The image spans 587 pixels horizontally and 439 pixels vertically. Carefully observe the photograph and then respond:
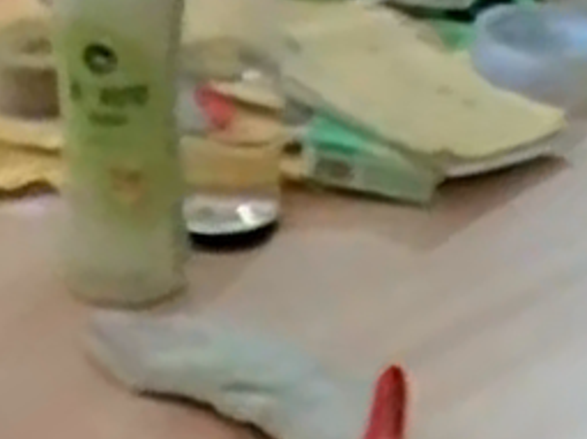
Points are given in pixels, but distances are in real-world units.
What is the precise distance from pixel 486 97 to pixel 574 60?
0.090 m

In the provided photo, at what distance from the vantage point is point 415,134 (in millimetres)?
1002

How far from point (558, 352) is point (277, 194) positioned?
0.737 ft

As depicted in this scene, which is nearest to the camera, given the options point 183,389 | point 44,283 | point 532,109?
point 183,389

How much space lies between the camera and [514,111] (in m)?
1.037

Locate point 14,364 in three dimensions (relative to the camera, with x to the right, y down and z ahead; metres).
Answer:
(-0.131, 0.069, 0.835)

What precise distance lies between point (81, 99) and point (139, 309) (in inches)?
4.48

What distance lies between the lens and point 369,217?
963 mm

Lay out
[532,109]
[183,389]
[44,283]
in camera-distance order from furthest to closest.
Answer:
[532,109], [44,283], [183,389]

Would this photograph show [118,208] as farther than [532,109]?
No

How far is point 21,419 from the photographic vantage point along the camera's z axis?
790mm

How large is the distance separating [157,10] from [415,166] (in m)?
0.206

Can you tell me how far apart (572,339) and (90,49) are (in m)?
0.264

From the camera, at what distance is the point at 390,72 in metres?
1.075

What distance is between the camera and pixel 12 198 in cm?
96.7

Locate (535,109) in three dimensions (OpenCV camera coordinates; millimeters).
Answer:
(146, -67, 1038)

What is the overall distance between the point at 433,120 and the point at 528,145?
5.9 centimetres

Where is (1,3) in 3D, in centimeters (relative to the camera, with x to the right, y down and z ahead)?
(-18.8, -14.0, 115.5)

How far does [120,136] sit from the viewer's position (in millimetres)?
842

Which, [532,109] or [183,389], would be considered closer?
[183,389]

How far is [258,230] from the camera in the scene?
0.962 metres

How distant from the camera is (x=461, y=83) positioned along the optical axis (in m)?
1.074
